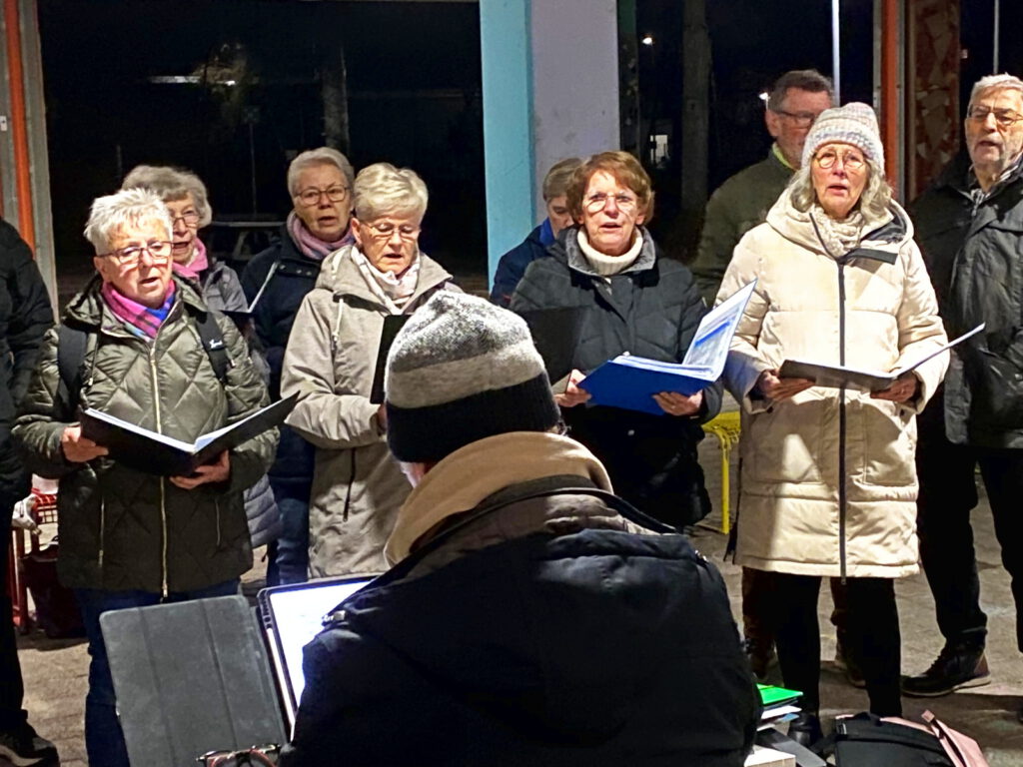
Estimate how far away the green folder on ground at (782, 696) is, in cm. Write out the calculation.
Edges: (760, 699), (801, 692)
Actual span ≈ 6.8 cm
Span in the image = sqrt((801 - 760)^2 + (699 - 692)^2) = 42 px
Focal length ≈ 1400 px
Depth = focal length * actual span / span in the image = 1400 * 6.8 / 42 = 226.7 cm
